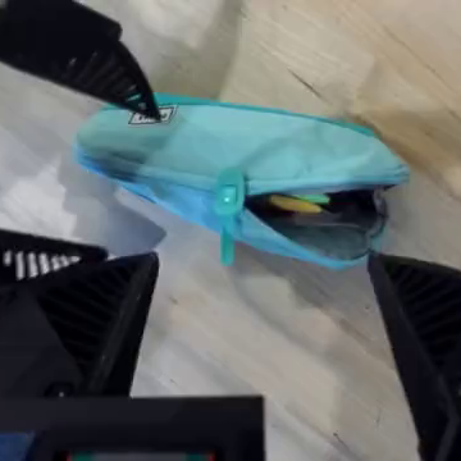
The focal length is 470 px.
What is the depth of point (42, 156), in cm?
40.2
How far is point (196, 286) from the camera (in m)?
0.403
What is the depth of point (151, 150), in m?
0.314
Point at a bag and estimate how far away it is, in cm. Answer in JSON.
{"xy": [220, 160], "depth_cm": 29.9}
